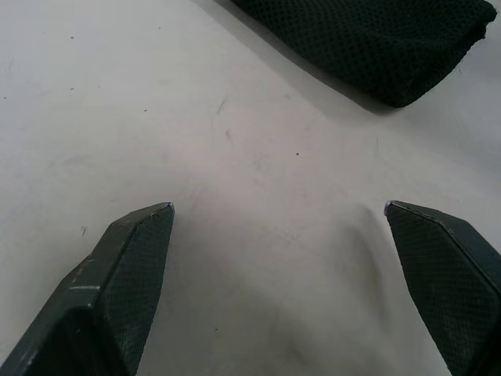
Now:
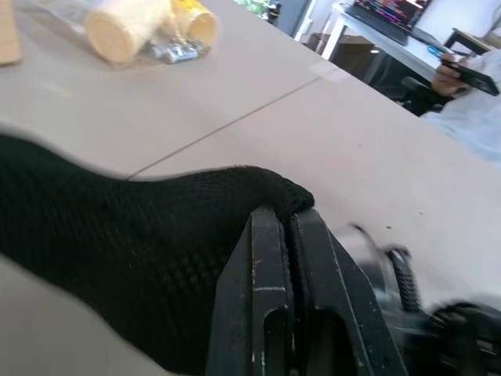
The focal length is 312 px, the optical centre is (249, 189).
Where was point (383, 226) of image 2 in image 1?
out of view
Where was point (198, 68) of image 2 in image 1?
out of view
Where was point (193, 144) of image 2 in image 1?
out of view
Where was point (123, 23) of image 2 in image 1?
out of view
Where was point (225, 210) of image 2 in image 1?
moved
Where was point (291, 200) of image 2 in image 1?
on the gripper
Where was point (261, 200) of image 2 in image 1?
on the gripper
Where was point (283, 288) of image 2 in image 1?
on the gripper
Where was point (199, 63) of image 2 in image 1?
out of view
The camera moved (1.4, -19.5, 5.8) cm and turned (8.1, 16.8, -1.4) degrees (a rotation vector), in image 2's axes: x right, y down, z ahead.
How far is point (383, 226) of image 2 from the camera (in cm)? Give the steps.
In image 1: out of view, so can't triangulate
Depth by eye ≈ 30.2 cm
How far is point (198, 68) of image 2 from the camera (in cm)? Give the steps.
In image 1: out of view, so can't triangulate
Depth by eye ≈ 38.3 cm
